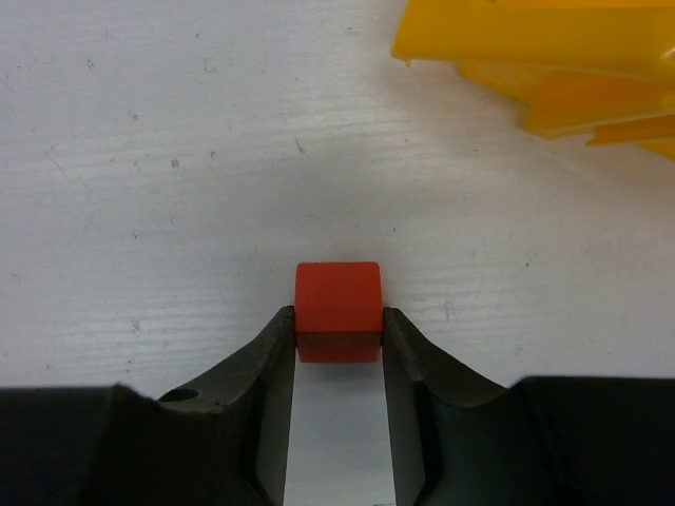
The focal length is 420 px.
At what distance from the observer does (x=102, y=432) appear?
0.113 ft

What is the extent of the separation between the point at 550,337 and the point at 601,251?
0.038 m

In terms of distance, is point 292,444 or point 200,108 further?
point 292,444

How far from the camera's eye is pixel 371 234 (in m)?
0.150

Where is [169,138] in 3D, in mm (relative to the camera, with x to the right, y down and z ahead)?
(-61, -42, 143)

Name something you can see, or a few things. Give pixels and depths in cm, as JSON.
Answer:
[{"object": "bin", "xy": [548, 63], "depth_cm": 8.4}, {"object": "red block", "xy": [338, 295], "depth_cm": 13.9}]

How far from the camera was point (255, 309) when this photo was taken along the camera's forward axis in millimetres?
155

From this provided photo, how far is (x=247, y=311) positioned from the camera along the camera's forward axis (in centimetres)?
15.5

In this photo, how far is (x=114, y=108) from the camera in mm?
141

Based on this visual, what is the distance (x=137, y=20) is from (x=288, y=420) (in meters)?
0.137

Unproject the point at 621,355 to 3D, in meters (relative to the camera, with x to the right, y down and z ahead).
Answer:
(0.108, 0.038, 0.161)

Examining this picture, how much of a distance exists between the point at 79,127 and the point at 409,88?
0.375 ft

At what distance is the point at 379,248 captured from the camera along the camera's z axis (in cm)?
15.1

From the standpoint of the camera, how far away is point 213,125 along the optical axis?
0.142m

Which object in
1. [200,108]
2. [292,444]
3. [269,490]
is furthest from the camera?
[292,444]

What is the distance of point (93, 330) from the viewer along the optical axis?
15.6 centimetres

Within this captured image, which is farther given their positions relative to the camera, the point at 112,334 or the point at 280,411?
the point at 112,334

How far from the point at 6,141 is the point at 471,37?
0.509 ft
